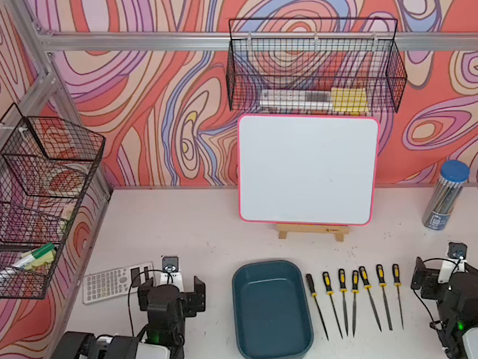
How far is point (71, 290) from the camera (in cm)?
106.2
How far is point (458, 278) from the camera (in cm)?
76.4
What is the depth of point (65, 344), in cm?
50.4
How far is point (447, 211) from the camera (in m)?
1.063
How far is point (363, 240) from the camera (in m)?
1.101
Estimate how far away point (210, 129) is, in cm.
111.2
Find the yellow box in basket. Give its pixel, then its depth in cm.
(345, 101), 83.5 cm
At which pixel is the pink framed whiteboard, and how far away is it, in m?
(293, 168), 1.026 m
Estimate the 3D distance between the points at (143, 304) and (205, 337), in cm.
16.1
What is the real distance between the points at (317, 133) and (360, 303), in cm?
42.5
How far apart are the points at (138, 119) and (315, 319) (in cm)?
69.5
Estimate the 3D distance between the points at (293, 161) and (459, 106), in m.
0.462
